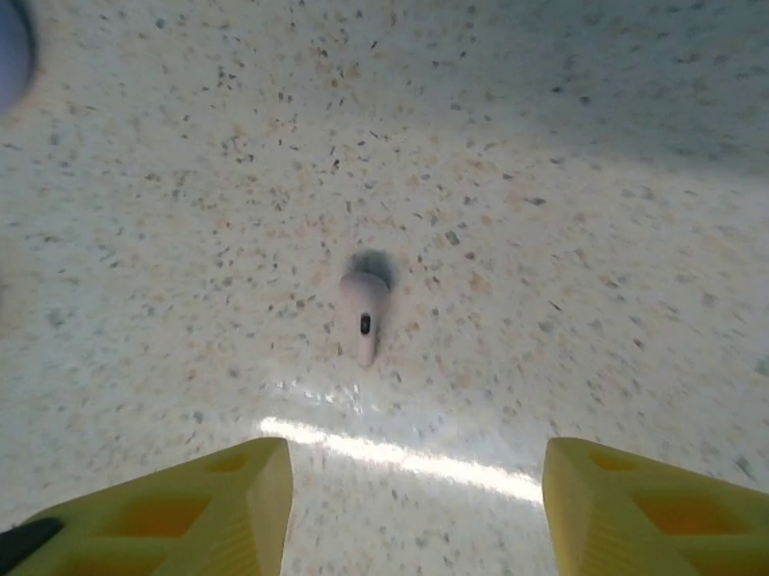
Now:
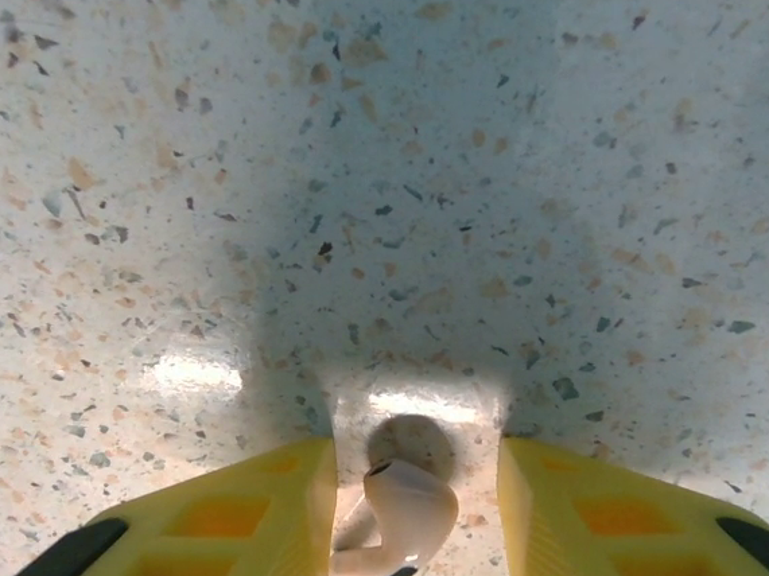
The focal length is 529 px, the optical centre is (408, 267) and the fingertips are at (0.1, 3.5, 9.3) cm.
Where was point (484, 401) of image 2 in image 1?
[411, 245]
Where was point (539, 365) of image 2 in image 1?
[437, 224]
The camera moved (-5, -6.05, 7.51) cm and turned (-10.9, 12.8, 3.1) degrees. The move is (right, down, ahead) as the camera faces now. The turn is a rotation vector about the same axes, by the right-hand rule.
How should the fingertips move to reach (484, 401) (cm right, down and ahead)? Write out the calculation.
Match in image 1: (411, 245)
Lens distortion: small
Corrected for the turn = (411, 245) rotated by (10.9, -12.8, -3.1) degrees = (285, 143)
Disparity in y = 143 - 401 = -258 px
Pixels from centre = 143 - 267 = -124 px
Depth = (focal length * move down - pixels from centre * move ahead) / disparity = (529 * (-6.05) - (-124) * 7.51) / (-258) = (-3200.45 - (-931.24)) / (-258) = -2269.21 / (-258) = 8.8 cm
Right of the camera = (x - centre x) * depth / focal length = (484 - 408) * 8.8 / 529 = 1.3 cm
Down from the camera = (y - centre y) * depth / focal length = (401 - 267) * 8.8 / 529 = 2.2 cm
From the fingertips = (right, down, depth) - fingertips = (1.3, 2.2, 8.8) - (0.1, 3.5, 9.3) = (1.2, -1.3, -0.5) cm
Would the fingertips close on that exact spot? maybe
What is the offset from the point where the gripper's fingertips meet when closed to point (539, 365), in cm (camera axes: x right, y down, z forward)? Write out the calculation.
Match in image 1: (437, 224)
Lens distortion: small
Corrected for the turn = (437, 224) rotated by (10.9, -12.8, -3.1) degrees = (311, 120)
Disparity in y = 120 - 365 = -245 px
Pixels from centre = 120 - 267 = -147 px
Depth = (focal length * move down - pixels from centre * move ahead) / disparity = (529 * (-6.05) - (-147) * 7.51) / (-245) = (-3200.45 - (-1103.97)) / (-245) = -2096.48 / (-245) = 8.6 cm
Right of the camera = (x - centre x) * depth / focal length = (539 - 408) * 8.6 / 529 = 2.1 cm
Down from the camera = (y - centre y) * depth / focal length = (365 - 267) * 8.6 / 529 = 1.6 cm
From the fingertips = (right, down, depth) - fingertips = (2.1, 1.6, 8.6) - (0.1, 3.5, 9.3) = (2.0, -1.9, -0.7) cm
Would the fingertips close on that exact spot? no
